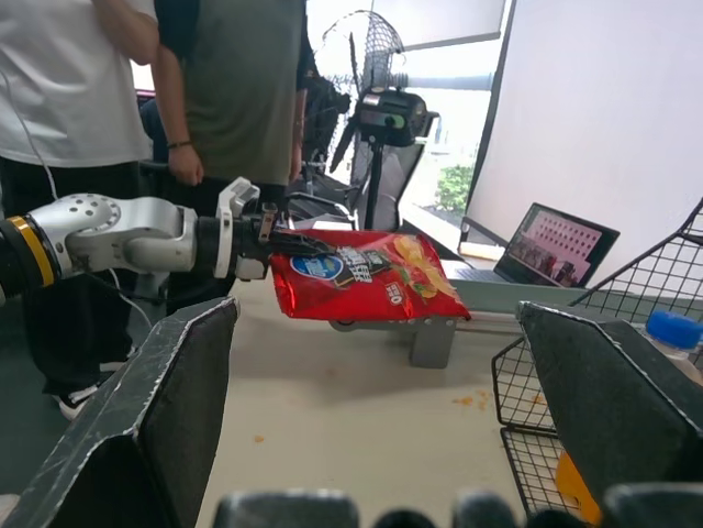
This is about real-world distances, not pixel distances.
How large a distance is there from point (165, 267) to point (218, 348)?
34.5 cm

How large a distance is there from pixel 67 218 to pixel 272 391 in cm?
23.2

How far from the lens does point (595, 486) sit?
0.076 m

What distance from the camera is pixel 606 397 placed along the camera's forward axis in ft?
0.239

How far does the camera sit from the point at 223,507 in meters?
0.056

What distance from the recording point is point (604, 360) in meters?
0.074

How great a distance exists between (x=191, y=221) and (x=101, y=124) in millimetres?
743

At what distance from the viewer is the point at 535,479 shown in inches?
13.42

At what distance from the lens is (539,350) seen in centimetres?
9.6

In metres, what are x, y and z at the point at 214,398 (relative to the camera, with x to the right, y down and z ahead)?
(-0.025, 0.026, 0.083)

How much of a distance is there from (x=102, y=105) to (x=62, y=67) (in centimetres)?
9.8

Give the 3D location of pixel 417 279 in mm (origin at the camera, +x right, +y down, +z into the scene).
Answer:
(76, 16, 462)

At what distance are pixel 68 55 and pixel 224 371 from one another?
3.587 feet

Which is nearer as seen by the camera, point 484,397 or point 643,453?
point 643,453

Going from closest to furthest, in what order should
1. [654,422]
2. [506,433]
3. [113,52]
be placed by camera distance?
1. [654,422]
2. [506,433]
3. [113,52]

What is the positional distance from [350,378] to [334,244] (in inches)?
5.64

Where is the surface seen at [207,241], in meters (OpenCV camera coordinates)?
(-0.130, -0.022, 0.408)

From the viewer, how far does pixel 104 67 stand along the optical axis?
0.949 m

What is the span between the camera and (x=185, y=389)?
69mm

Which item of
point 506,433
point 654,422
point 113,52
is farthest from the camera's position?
point 113,52

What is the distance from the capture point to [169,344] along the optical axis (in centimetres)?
7.2

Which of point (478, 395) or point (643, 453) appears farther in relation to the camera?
point (478, 395)
